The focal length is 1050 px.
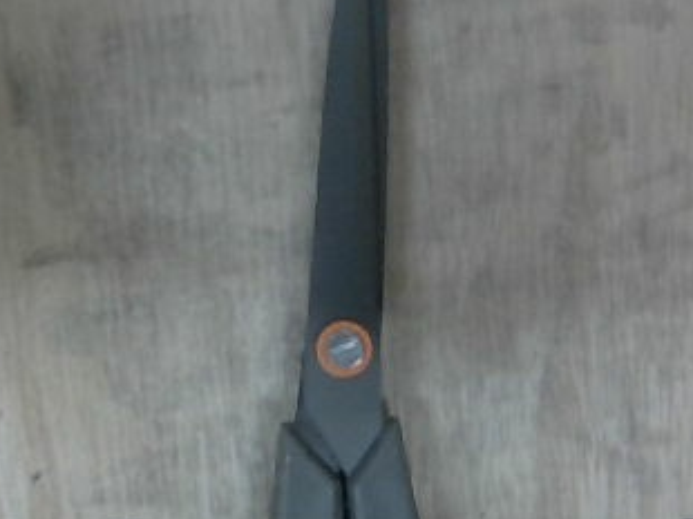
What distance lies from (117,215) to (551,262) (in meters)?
0.08

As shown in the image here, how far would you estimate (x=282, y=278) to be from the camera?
198mm

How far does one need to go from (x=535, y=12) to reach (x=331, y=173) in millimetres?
48

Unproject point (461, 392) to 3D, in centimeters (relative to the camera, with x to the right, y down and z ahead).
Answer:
(2.2, 2.6, 20.2)

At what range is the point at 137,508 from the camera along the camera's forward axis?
0.20m

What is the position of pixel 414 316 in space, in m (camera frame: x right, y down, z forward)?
(0.013, 0.011, 0.200)

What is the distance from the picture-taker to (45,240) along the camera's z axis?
0.19 m

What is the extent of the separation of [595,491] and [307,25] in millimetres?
106

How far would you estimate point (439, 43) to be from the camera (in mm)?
194

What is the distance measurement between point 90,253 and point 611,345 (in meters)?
0.10

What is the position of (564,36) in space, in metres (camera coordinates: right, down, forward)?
(0.040, -0.041, 0.196)

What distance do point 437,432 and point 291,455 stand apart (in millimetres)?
29

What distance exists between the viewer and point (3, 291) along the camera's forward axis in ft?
0.64

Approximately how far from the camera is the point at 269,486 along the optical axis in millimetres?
203

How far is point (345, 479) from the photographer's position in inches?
7.74

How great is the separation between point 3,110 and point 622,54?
115 mm

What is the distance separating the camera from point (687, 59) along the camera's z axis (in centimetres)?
19.8

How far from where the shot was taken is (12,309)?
19.5cm
